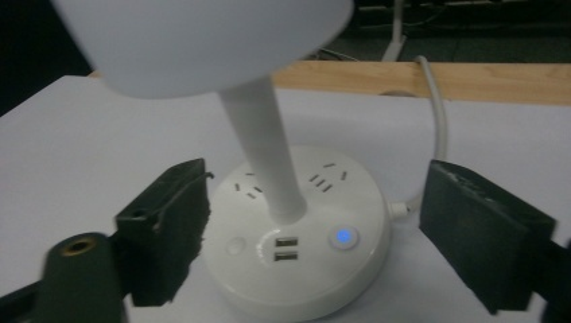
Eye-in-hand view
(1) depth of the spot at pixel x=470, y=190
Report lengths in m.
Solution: 0.075 meters
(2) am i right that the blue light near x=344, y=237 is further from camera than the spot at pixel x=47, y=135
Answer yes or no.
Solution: no
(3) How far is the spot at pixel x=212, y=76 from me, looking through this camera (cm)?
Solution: 7.5 centimeters
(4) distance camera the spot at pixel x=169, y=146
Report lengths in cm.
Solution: 30.6 centimeters
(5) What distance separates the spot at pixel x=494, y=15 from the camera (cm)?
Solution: 172.0 centimeters
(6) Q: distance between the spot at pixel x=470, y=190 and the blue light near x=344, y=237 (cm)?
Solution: 9.5 centimeters
